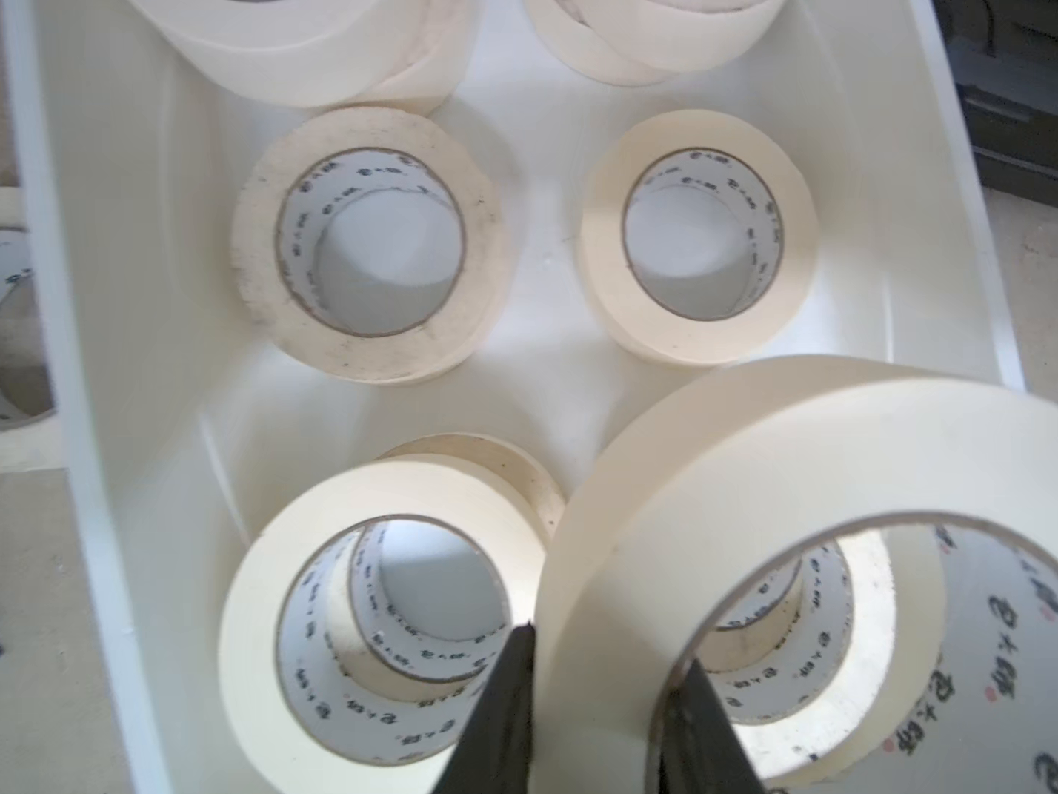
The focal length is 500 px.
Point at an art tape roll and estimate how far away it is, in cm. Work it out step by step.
Pixel: (693, 165)
Edges: (683, 365), (715, 112)
Size in pixels = √((715 - 683)² + (365 - 112)²) = 255 px
Actual size ≈ 11.8 cm
Distance = focal length · actual size / size in pixels = 500 · 11.8 / 255 = 23.1 cm
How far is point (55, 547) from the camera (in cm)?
22.9
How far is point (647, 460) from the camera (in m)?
0.081
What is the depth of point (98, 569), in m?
0.151
